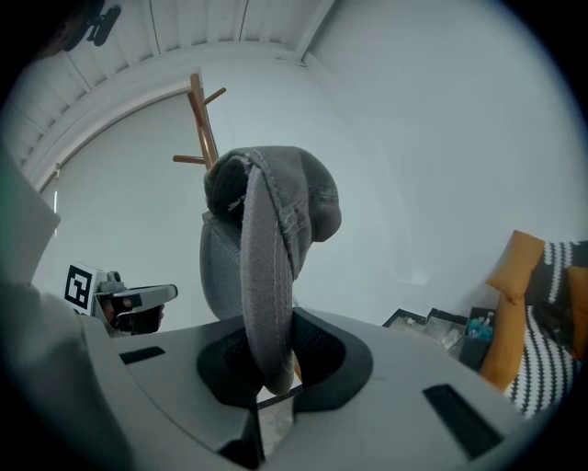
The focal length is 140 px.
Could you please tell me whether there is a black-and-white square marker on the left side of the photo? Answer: Yes, there is a black-and-white square marker on the left.
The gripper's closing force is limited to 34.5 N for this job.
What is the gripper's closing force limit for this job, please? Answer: The closing force limit is 34.5 N.
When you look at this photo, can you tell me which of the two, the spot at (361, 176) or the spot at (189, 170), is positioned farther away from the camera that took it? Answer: the spot at (361, 176)
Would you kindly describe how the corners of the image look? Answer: The corners are dark, as in a wide fisheye view.
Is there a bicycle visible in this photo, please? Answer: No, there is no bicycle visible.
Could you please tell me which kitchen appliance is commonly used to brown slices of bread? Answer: A toaster
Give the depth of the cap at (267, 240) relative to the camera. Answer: 76 mm
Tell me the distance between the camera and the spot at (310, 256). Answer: 687 mm
